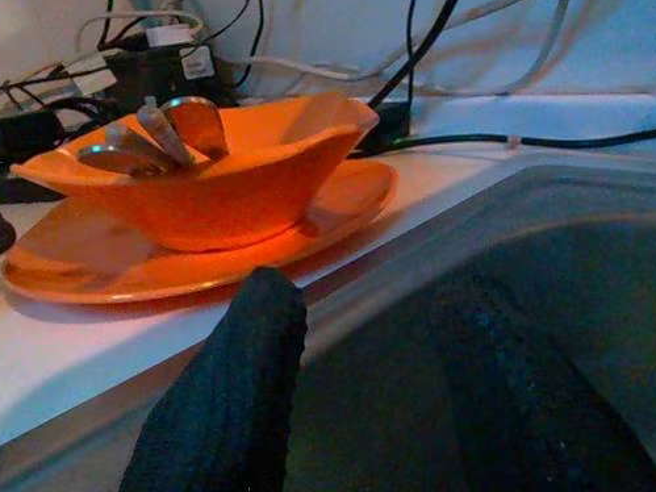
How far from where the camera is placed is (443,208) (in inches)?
11.72

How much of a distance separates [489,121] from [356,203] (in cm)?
18.2

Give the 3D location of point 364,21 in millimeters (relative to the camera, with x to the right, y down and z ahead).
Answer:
(32, -198, 470)

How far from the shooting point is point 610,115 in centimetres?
36.1

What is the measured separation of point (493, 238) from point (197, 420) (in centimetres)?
23.2

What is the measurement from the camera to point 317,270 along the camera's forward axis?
0.245 m

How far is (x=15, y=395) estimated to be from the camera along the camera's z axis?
0.587 ft

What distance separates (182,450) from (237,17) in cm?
61.8

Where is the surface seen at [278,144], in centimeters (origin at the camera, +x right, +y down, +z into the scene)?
(-3.4, -6.9, 36.1)

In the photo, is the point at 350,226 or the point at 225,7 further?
the point at 225,7

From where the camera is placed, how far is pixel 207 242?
0.265 m

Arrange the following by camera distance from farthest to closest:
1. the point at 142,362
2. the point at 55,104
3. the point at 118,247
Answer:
the point at 55,104 > the point at 118,247 > the point at 142,362

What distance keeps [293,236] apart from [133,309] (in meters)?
0.087

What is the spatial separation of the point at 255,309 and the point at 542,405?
45 mm

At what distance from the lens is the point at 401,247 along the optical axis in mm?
249

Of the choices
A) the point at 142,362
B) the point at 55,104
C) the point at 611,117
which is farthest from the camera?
the point at 55,104

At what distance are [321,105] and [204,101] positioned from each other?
148 mm

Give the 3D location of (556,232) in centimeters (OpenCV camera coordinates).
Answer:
(12.3, -0.7, 28.3)

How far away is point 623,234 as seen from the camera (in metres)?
0.281

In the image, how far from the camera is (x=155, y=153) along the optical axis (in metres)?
0.222

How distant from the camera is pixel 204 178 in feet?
0.742

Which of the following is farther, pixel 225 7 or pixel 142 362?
pixel 225 7

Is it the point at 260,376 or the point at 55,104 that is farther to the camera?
the point at 55,104
